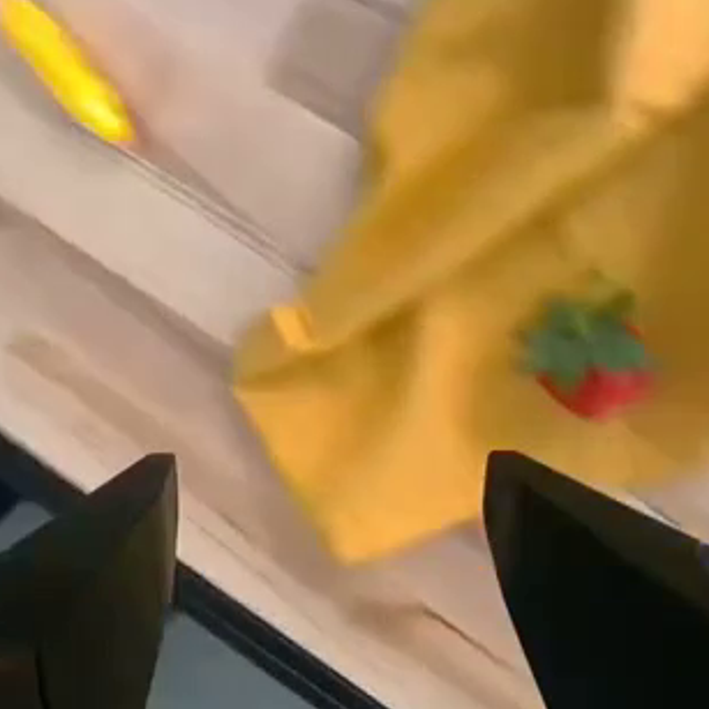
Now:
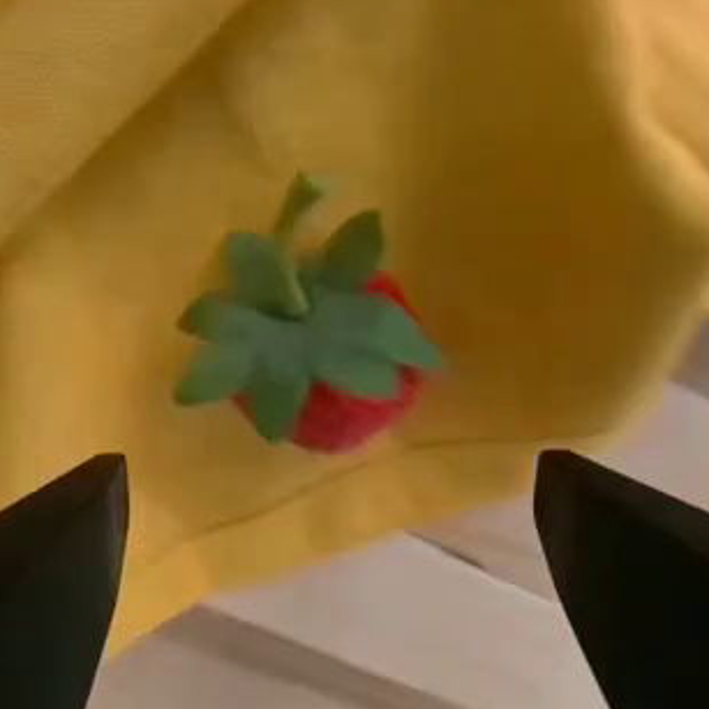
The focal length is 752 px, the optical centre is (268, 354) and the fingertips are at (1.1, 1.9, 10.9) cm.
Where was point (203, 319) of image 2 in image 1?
[528, 336]
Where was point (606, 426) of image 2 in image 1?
out of view
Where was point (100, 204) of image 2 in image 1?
[478, 279]
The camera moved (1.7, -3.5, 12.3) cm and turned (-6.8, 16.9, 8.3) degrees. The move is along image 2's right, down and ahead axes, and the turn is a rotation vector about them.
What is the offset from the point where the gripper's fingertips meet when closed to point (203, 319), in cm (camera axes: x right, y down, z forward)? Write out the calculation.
In image 1: (528, 336)
Lens distortion: small
Without the rotation = (528, 336) rotated by (6.8, -16.9, -8.3) degrees = (287, 229)
Shift in y = 229 - 319 = -90 px
Pixels from centre = 229 - 354 = -125 px
Depth = (focal length * move down - pixels from centre * move ahead) / shift = (752 * (-3.5) - (-125) * 12.3) / (-90) = (-2632 - (-1537.5)) / (-90) = -1094.5 / (-90) = 12.2 cm
Right of the camera = (x - centre x) * depth / focal length = (203 - 268) * 12.2 / 752 = -1.1 cm
Down from the camera = (y - centre y) * depth / focal length = (319 - 354) * 12.2 / 752 = -0.6 cm
From the fingertips = (right, down, depth) - fingertips = (-1.1, -0.6, 12.2) - (1.1, 1.9, 10.9) = (-2.2, -2.5, 1.3) cm
Would closing now pinch that exact spot? no
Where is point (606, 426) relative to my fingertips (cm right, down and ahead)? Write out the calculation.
In image 1: out of view, so can't triangulate
Depth ≈ 12.5 cm
Right of the camera = (x - centre x) * depth / focal length = (606 - 268) * 12.5 / 752 = 5.6 cm
Down from the camera = (y - centre y) * depth / focal length = (426 - 354) * 12.5 / 752 = 1.2 cm
From the fingertips = (right, down, depth) - fingertips = (5.6, 1.2, 12.5) - (1.1, 1.9, 10.9) = (4.5, -0.7, 1.6) cm
Would closing now pinch that exact spot? no
